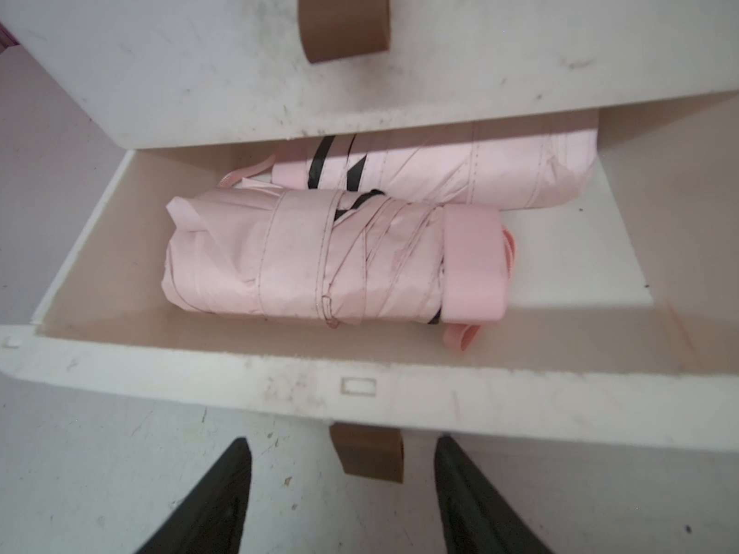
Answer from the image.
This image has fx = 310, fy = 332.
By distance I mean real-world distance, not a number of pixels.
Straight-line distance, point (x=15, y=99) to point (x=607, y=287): 0.647 m.
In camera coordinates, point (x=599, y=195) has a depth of 0.174 m.
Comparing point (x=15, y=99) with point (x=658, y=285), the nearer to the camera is point (x=658, y=285).
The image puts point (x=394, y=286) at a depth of 0.121 m.
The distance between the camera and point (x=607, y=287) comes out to 0.155 m.
